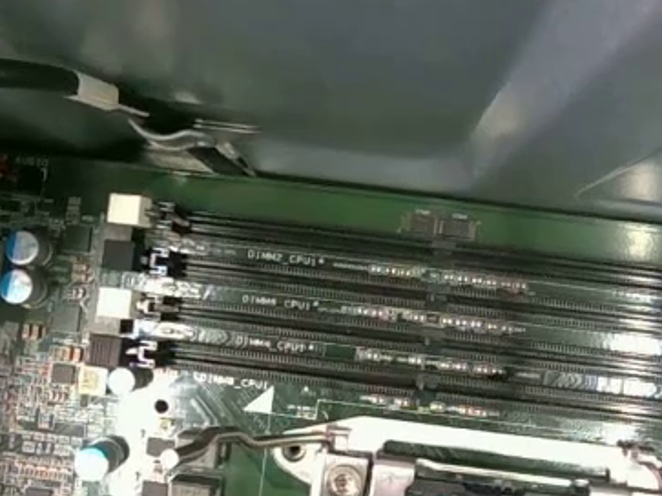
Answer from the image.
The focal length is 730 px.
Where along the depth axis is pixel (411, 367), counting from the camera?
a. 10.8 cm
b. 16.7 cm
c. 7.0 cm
b
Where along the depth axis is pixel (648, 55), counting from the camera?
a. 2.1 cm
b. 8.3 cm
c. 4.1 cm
b
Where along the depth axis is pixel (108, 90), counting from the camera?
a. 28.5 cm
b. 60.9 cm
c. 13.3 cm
c
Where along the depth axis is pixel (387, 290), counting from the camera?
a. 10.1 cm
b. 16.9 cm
b
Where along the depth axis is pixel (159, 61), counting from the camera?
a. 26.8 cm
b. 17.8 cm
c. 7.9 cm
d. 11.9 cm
d
